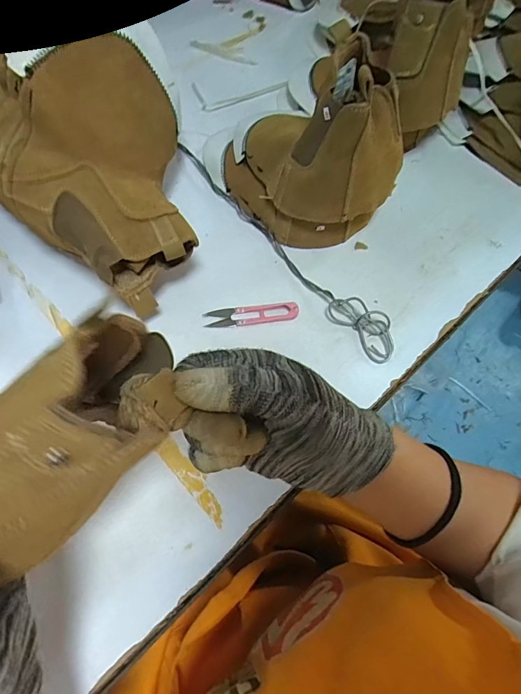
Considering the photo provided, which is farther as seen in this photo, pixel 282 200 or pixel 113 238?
pixel 282 200

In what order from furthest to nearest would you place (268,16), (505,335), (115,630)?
1. (505,335)
2. (268,16)
3. (115,630)

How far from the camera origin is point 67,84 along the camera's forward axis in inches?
14.18

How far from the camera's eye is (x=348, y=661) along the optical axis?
0.781ft

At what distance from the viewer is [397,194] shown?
21.77 inches

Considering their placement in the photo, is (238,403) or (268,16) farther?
(268,16)

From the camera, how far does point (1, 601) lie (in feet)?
0.68

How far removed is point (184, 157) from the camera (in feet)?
1.85

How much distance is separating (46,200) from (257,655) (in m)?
0.42

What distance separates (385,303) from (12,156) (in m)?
0.40

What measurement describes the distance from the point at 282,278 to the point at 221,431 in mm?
295

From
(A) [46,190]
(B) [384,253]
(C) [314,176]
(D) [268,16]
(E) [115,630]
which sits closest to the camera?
(E) [115,630]

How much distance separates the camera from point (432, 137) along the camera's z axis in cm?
61.8

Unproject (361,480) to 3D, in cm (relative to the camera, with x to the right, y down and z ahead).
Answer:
(6.1, 8.1, 25.1)

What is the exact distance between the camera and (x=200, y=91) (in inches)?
25.30

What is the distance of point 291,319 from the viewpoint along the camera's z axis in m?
0.46

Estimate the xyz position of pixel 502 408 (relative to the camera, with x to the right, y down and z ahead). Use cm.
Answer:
(75.2, 19.2, 128.4)

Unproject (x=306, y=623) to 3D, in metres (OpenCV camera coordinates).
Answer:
(0.032, 0.193, 0.289)

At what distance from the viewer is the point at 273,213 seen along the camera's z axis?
1.600ft

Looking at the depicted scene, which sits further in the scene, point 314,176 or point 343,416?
point 314,176

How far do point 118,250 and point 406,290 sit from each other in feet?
1.05

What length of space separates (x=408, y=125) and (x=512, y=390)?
107.7cm

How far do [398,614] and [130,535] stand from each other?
21.7 cm
